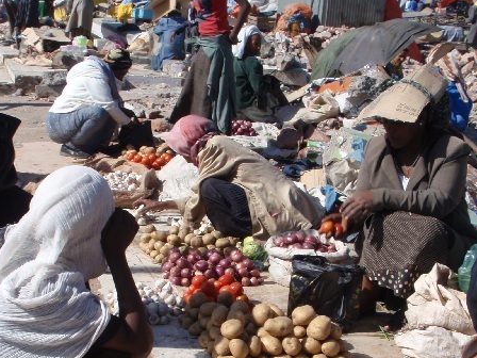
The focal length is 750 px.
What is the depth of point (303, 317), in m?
3.936
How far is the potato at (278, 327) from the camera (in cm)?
384.6
